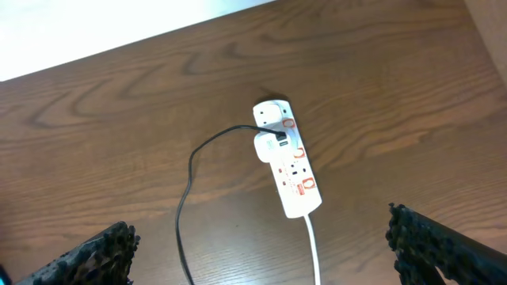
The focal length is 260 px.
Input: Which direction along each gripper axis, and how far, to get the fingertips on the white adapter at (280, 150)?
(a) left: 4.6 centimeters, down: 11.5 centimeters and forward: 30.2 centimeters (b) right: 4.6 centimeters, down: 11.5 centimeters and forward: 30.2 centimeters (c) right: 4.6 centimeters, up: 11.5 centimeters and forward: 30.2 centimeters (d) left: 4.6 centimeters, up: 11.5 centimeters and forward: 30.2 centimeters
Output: (b) right: 4.6 centimeters, down: 11.5 centimeters and forward: 30.2 centimeters
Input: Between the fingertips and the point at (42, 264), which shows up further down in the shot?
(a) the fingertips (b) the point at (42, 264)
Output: (b) the point at (42, 264)
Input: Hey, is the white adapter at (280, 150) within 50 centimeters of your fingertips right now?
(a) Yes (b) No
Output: (a) Yes
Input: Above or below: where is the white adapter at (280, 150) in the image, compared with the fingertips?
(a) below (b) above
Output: (b) above
